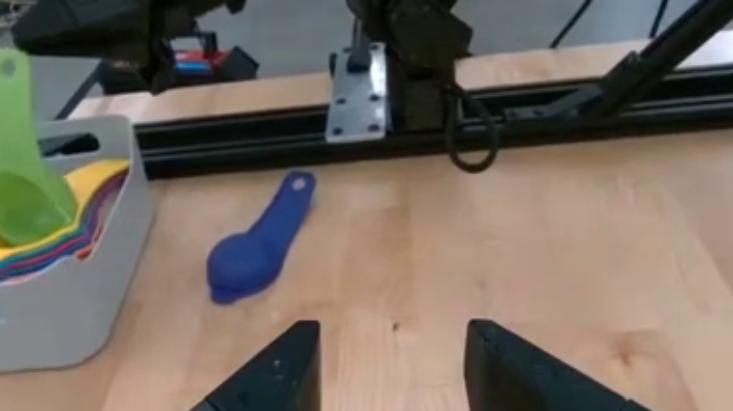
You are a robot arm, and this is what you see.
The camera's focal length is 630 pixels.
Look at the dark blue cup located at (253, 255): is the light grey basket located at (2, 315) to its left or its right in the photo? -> left
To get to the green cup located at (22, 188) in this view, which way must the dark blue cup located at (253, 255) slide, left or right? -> left
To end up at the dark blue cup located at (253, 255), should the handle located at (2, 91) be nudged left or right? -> right
